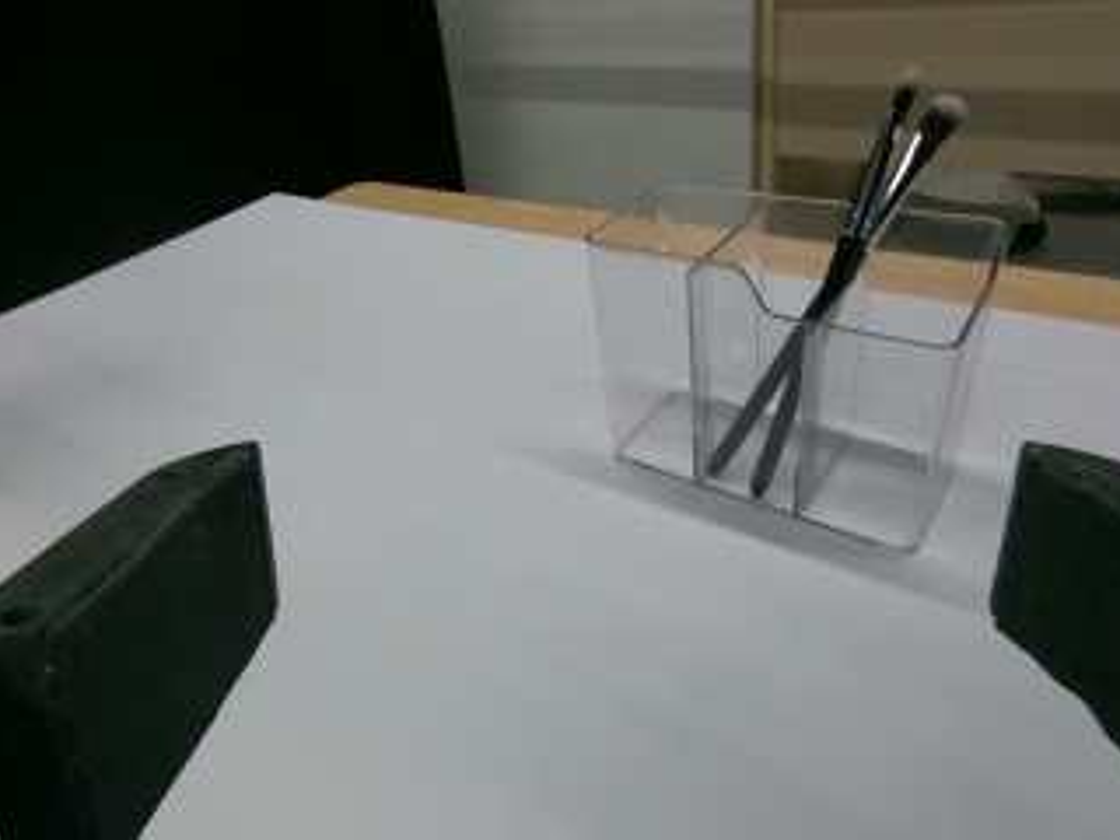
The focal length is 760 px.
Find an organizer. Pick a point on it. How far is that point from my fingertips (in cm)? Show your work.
Where the fingertips would meet: at (621, 464), depth ≈ 11.2 cm
Organizer: at (691, 351), depth ≈ 27.1 cm
Forward = object depth − fingertip depth = 27.1 − 11.2 = 15.9 cm
Right of the fingertips ≈ 3.7 cm
Down from the fingertips ≈ -3.1 cm
Straight-line distance = √(forward² + right² + down²) = √(15.9² + 3.7² + (-3.1)²) = 16.6 cm
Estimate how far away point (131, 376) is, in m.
0.45
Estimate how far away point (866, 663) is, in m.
0.23
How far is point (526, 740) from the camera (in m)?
0.23
